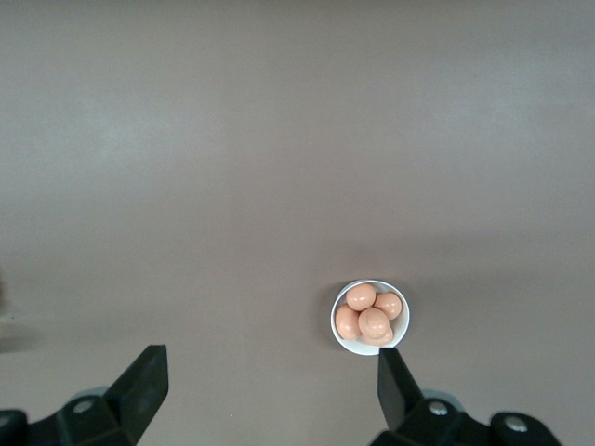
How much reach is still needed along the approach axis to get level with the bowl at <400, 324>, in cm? 36.5 centimeters.
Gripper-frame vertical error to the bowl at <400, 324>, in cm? 13.5 centimeters down.
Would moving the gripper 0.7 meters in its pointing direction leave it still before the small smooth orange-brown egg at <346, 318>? No.
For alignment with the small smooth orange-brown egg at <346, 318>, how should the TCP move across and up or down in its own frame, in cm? 8.3 centimeters to the right, 12.2 centimeters down.
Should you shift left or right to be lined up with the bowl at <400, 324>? Right.
